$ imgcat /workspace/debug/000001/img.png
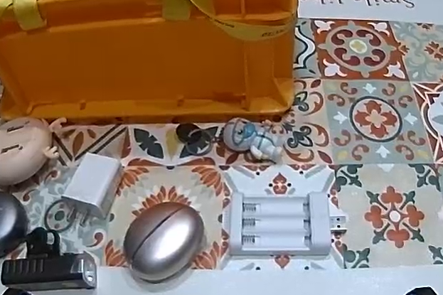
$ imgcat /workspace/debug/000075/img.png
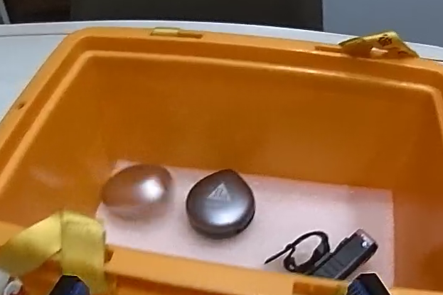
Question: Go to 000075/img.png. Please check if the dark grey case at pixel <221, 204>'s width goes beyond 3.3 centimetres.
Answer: Yes.

